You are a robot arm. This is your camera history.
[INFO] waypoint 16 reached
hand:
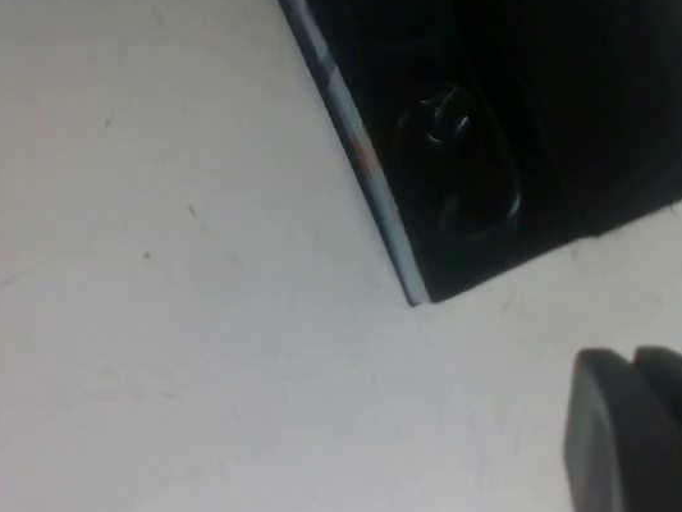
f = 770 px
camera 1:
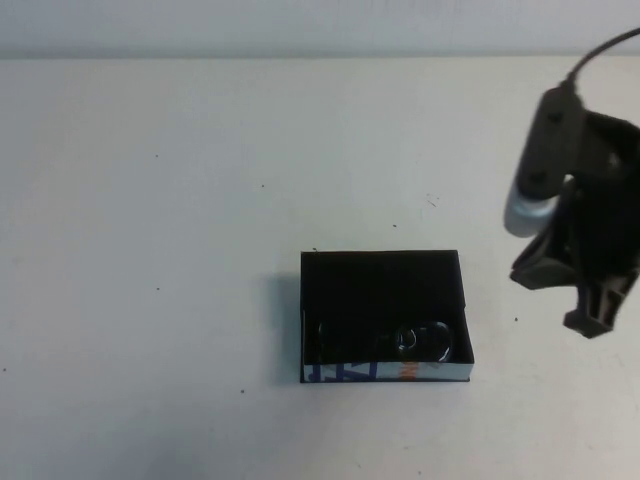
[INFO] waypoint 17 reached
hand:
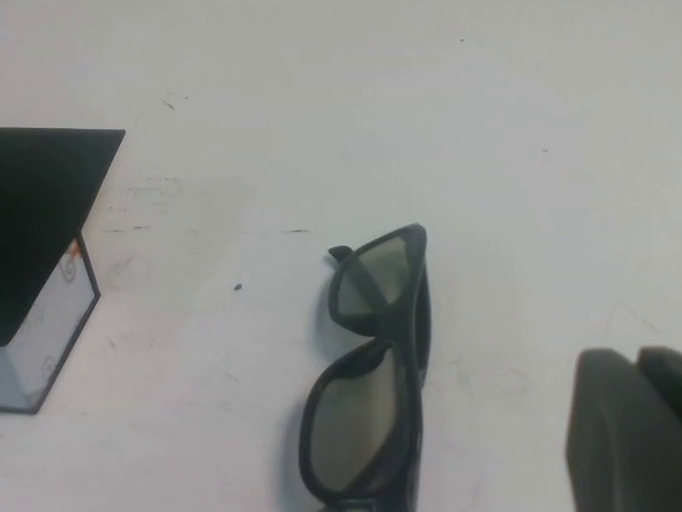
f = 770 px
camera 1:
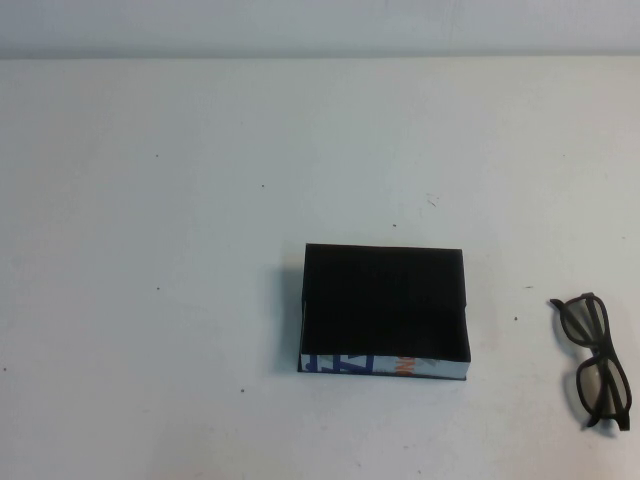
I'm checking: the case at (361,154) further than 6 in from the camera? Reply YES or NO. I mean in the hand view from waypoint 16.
YES
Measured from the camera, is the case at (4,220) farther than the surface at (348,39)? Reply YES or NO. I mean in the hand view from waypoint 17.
NO
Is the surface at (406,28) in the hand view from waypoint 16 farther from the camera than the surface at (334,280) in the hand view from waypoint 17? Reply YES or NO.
NO
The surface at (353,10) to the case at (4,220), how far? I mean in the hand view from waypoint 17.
13.0 in
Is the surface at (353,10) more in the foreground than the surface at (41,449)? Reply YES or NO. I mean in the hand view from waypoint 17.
NO
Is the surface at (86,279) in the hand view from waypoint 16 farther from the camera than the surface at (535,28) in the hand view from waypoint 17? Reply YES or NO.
NO
